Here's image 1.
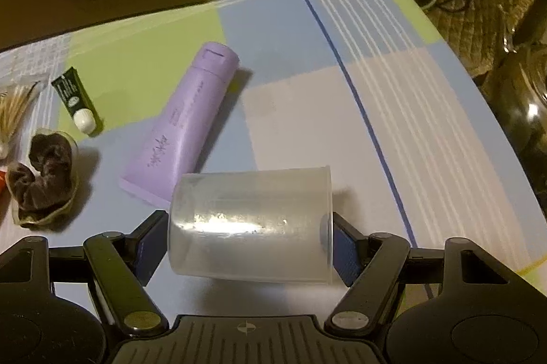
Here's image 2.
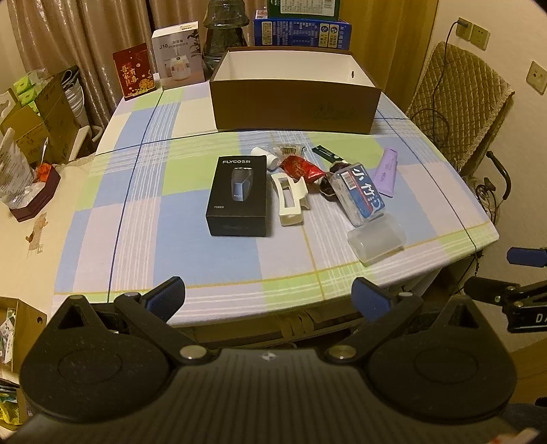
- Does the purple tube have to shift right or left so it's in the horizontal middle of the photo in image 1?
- right
